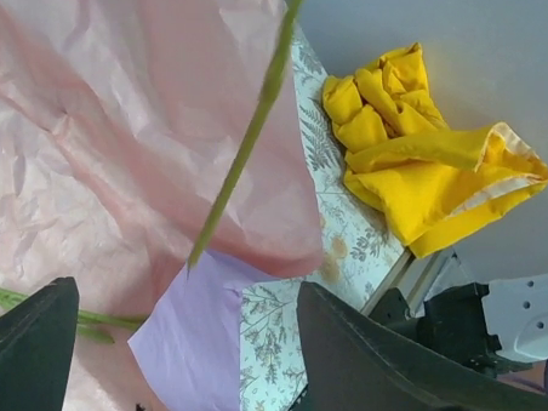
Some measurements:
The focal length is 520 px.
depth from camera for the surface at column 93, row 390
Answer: It's about 0.329 m away.
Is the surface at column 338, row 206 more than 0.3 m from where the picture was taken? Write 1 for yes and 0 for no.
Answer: 1
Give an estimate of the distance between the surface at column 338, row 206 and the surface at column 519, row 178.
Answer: It comes to 0.214 m.
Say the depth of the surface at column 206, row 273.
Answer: The camera is 0.398 m from the surface at column 206, row 273.
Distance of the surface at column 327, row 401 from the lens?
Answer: It's 0.116 m away.
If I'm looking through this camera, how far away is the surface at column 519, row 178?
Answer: 0.660 m, roughly.
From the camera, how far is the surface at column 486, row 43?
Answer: Looks like 0.712 m.
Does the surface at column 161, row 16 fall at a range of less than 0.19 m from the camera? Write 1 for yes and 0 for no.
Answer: 0
